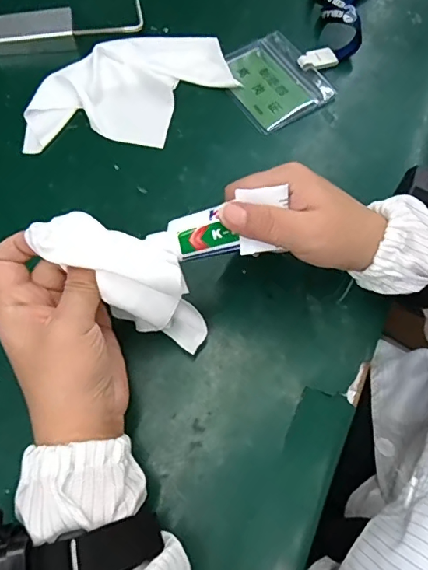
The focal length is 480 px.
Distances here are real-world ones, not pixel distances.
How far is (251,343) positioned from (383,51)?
1.069ft

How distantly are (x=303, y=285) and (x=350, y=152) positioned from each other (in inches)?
5.20

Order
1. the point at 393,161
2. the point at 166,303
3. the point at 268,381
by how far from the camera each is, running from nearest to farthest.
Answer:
1. the point at 166,303
2. the point at 268,381
3. the point at 393,161

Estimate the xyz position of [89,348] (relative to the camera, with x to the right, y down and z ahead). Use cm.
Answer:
(-6.8, 3.5, 27.1)

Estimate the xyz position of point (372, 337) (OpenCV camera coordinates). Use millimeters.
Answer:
(115, 38, 345)

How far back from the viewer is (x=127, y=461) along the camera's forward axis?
10.94 inches

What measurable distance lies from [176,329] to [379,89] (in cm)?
29.7

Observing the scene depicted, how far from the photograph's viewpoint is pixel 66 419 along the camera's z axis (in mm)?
263

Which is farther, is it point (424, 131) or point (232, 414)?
point (424, 131)

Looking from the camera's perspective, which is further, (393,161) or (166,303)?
(393,161)

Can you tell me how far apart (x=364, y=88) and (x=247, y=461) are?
344 millimetres

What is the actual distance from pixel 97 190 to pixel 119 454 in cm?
21.4

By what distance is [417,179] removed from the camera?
0.349 m

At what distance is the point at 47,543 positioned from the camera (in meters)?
0.246

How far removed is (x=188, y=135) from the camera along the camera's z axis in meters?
0.415

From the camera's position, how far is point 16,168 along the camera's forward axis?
1.313 feet

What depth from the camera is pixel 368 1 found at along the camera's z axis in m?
0.484

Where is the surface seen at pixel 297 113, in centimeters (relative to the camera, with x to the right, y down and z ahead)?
(7.7, -15.7, 42.7)

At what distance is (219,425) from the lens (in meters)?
0.325

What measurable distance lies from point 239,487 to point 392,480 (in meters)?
0.167

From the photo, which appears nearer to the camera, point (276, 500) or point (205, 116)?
point (276, 500)

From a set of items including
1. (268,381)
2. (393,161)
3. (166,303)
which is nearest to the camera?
(166,303)

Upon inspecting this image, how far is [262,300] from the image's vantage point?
35.9 centimetres
